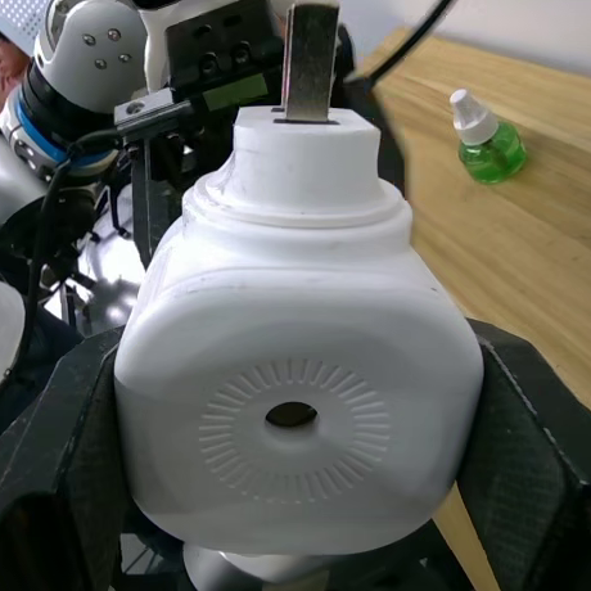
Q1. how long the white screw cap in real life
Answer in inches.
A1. 1.8 inches

